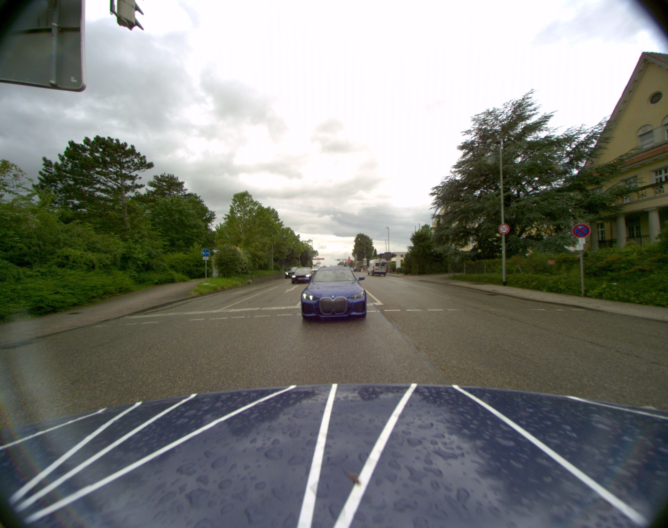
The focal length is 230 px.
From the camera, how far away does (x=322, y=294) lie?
6.27 meters

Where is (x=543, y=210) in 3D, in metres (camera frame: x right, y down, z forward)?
(13.84, -3.71, 15.57)

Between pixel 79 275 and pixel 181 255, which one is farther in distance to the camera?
pixel 181 255

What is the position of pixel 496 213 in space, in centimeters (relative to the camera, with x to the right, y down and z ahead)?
(1184, -390, 1722)

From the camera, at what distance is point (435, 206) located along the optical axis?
2318 centimetres

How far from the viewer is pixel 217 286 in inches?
646

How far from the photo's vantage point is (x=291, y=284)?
21848mm

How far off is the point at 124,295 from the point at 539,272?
25.6 metres

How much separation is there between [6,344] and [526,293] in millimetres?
18723

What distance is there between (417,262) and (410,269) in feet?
8.14

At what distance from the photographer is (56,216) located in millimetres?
15141

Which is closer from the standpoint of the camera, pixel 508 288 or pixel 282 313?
pixel 282 313

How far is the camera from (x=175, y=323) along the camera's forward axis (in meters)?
7.49

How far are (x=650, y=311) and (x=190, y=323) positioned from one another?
14.9m

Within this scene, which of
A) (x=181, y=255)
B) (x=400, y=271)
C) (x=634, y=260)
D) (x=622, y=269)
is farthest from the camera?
(x=400, y=271)

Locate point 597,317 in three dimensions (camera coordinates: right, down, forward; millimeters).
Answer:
(8079, 1570, 7219)

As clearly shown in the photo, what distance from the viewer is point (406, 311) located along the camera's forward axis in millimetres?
8020

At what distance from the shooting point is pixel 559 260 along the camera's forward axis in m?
10.7

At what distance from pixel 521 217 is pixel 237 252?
22.9 m

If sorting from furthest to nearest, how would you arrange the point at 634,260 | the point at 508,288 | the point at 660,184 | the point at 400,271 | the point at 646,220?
the point at 400,271, the point at 646,220, the point at 660,184, the point at 508,288, the point at 634,260

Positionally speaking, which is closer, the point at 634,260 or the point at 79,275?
the point at 634,260

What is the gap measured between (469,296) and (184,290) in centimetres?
1888

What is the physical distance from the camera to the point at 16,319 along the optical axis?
790 cm
